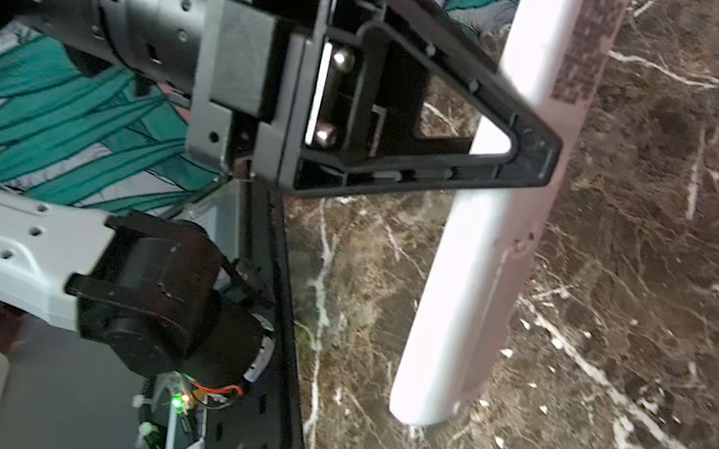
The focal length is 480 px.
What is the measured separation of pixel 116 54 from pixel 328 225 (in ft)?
1.121

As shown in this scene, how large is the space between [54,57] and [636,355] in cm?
64.5

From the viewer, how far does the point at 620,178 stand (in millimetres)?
345

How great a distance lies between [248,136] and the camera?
15.0 cm

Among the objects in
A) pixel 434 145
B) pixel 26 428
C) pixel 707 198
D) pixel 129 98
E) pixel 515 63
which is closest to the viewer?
pixel 515 63

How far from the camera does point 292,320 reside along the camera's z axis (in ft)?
1.530

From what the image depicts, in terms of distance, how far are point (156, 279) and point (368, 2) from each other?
0.908 feet

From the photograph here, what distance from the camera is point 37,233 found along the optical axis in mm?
334

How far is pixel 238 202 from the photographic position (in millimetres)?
648

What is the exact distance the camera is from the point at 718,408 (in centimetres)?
22.7

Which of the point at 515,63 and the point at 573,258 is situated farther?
the point at 573,258

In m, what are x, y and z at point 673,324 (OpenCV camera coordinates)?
(0.196, 0.060, 0.264)

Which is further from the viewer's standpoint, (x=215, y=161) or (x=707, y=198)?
(x=707, y=198)

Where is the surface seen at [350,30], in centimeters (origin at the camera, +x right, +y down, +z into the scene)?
(-0.1, -5.1, 13.5)

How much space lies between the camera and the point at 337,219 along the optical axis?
519 millimetres

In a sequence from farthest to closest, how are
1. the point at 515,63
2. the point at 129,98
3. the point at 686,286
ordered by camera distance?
the point at 129,98 > the point at 686,286 > the point at 515,63

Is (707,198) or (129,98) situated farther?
(129,98)

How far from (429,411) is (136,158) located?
1.986 feet

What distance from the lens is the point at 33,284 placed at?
1.059 ft

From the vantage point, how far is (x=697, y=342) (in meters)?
0.250

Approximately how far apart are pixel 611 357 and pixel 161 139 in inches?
23.33

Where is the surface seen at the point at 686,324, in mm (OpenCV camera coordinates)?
(203, 59, 259)

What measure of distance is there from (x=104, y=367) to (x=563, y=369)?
0.488 m
